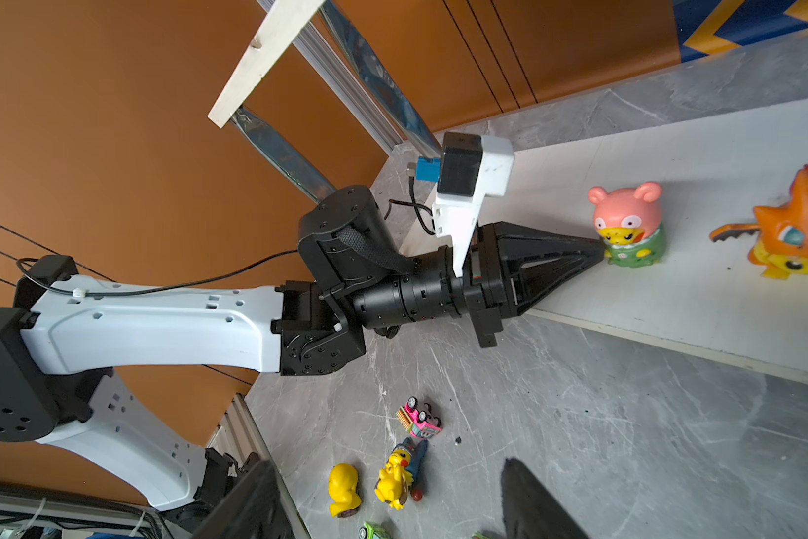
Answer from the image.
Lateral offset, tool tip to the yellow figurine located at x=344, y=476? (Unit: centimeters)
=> Left 5 cm
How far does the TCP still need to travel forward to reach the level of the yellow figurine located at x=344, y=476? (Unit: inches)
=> ~8 in
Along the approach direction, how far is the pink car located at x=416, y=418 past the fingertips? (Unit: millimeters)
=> ~217 mm
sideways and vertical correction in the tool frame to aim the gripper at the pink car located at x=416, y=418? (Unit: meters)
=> Right 0.04 m, down 0.21 m
